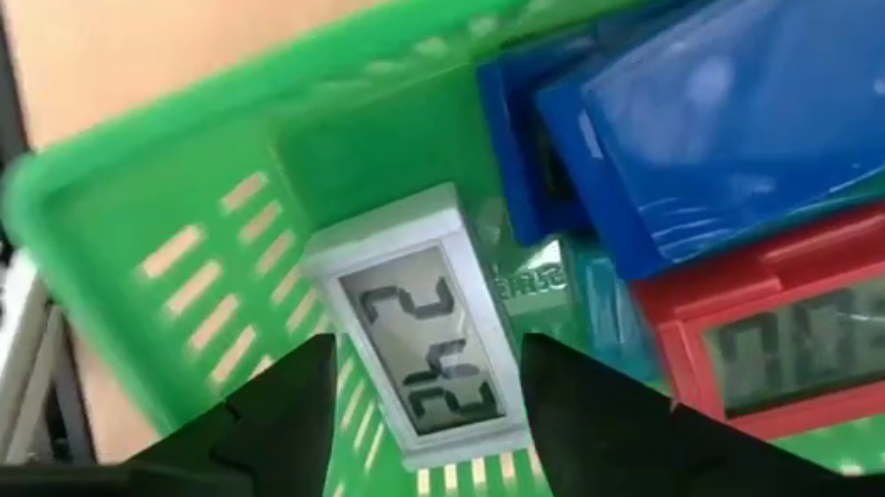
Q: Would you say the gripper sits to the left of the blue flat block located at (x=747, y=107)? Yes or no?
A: Yes
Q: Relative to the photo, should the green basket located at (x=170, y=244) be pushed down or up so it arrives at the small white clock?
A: Down
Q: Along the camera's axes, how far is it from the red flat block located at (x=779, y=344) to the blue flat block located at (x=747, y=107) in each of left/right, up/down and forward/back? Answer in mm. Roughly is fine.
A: Left by 17 mm / up by 34 mm / back by 18 mm
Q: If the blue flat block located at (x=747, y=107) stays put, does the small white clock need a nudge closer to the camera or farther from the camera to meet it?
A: Closer
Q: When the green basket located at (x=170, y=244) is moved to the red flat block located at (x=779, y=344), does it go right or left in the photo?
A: Right
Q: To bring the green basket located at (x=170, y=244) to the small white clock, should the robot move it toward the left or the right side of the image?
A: Right
